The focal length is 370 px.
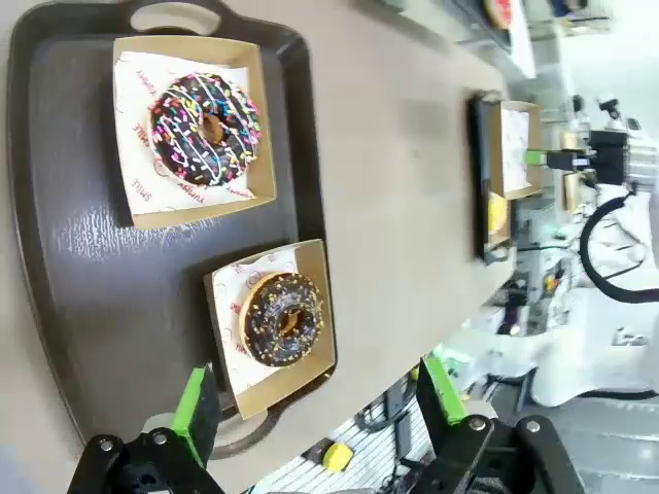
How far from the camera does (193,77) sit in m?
0.25

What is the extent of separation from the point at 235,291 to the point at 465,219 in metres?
0.55

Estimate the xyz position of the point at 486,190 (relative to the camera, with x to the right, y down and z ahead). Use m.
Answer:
(0.328, -0.127, 0.725)

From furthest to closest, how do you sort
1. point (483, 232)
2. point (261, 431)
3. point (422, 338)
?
point (483, 232)
point (422, 338)
point (261, 431)

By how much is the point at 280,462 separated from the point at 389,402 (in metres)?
0.49

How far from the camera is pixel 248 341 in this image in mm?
324

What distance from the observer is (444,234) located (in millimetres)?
652

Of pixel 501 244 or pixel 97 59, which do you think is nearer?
pixel 97 59

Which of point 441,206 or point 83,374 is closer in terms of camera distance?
point 83,374

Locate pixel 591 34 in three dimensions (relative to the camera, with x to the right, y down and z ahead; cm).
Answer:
(297.5, -246.8, 293.3)

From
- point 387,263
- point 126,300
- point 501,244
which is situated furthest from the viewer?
point 501,244

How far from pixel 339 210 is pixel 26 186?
33.3 centimetres

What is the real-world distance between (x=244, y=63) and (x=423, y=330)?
503 mm

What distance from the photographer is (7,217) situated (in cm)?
18.7

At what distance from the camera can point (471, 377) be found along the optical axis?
1002 mm

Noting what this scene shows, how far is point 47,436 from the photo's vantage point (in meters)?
0.21

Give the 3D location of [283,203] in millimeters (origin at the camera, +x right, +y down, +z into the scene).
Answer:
(-46, -49, 375)

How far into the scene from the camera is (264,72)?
343mm

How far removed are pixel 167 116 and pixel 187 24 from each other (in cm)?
11.2

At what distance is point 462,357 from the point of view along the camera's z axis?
98.2cm

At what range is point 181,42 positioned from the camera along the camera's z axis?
0.818 ft

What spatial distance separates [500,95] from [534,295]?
72.49 inches

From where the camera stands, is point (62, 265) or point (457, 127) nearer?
point (62, 265)
